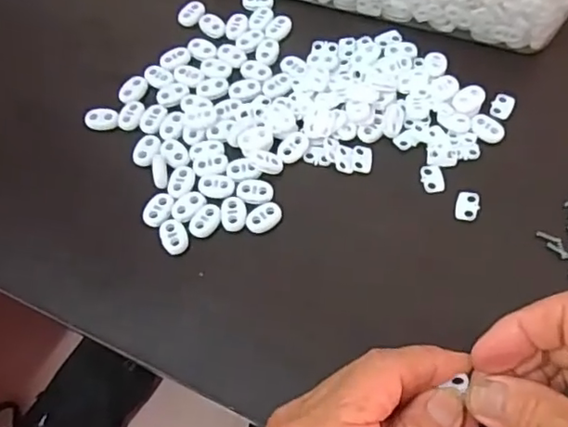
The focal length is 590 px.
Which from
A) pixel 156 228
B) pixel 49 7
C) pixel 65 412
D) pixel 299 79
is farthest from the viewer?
pixel 65 412

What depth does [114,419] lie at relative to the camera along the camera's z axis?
1020mm

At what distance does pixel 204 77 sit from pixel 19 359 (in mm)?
941

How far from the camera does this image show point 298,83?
1.292ft

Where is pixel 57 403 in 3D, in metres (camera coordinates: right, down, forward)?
(-0.397, 0.332, 1.026)

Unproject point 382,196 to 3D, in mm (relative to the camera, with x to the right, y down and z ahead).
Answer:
(60, -10, 357)

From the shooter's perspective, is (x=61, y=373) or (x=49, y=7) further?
(x=61, y=373)

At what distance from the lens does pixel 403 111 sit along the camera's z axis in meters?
0.38

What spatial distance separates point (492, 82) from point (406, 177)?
0.10m

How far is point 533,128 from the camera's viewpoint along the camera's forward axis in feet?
1.24

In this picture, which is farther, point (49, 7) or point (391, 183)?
point (49, 7)

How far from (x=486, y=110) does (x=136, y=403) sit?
2.821 ft

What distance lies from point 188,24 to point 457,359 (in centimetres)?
31.2

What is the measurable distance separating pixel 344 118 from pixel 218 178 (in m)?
0.09

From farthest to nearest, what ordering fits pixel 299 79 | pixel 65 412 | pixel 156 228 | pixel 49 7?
pixel 65 412 > pixel 49 7 > pixel 299 79 > pixel 156 228

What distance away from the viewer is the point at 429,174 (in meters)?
0.36

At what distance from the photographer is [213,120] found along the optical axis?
0.39m

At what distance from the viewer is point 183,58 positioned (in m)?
0.41

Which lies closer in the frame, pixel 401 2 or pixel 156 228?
pixel 156 228

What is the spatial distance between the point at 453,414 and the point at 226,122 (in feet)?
0.75

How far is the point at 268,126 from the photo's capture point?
37.6 centimetres

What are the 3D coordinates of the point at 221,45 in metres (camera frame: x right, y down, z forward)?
(-0.045, -0.120, 0.419)

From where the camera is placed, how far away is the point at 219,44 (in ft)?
1.38
